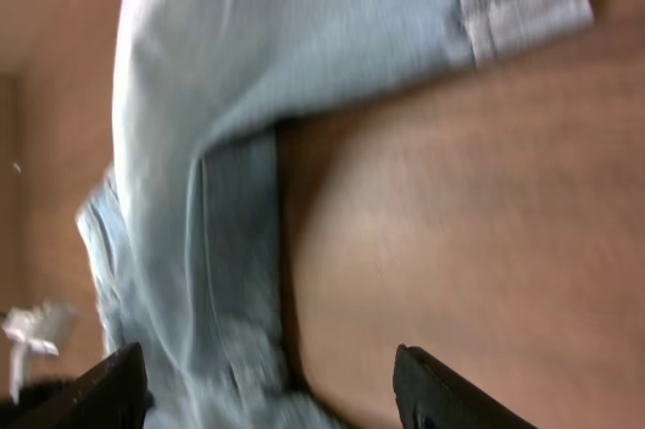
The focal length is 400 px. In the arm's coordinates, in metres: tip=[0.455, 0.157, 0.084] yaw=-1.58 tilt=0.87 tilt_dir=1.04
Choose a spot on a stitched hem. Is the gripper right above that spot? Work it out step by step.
Stitched hem: at (509, 24)
Going straight down, the gripper lands at: (446, 298)
Error right in the picture ≈ 0.022 m
Error up in the picture ≈ 0.101 m
Picture right, in the arm's axes = (cos(yaw), sin(yaw)) = (cos(-1.58), sin(-1.58)) = (-0.009, -1.000)
Picture up, in the arm's axes = (-sin(yaw), cos(yaw)) = (1.000, -0.009)
Move = error right × picture right + error up × picture up = 0.022 × (-0.009, -1.000) + 0.101 × (1.000, -0.009) = (0.101, -0.023) m
Goal = tip + move = (0.455, 0.157) + (0.101, -0.023) = (0.556, 0.134) m
Distance to move = √(0.101² + (-0.023)²) = 0.104 m
Lined up (within 0.02 m)? 0.104 ≥ 0.02, so no
